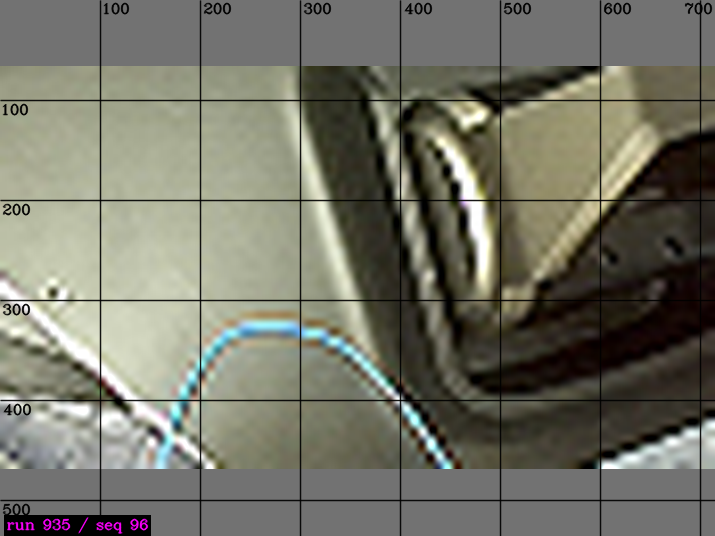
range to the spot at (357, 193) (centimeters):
39.2
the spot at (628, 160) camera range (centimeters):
26.3
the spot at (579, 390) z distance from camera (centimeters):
39.6
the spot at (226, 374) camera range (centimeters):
37.4
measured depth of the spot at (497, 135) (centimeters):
31.3
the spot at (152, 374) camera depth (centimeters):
36.6
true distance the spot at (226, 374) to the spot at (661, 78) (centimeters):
24.3
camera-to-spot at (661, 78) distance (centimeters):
24.0
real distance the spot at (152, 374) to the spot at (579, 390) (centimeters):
22.5
